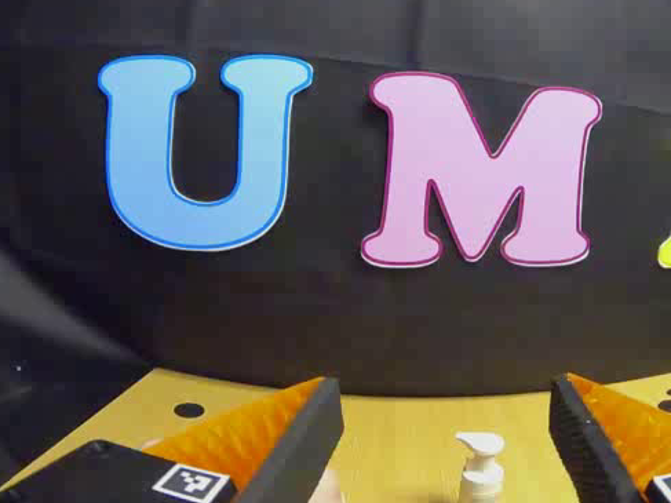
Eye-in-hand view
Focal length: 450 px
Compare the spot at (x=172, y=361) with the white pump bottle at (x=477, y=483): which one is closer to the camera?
white pump bottle at (x=477, y=483)

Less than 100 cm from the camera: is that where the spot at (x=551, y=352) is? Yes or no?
Yes

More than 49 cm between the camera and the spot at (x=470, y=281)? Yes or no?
Yes

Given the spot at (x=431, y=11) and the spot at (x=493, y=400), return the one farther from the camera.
spot at (x=493, y=400)

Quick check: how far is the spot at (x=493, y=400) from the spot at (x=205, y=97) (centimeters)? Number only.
74.7

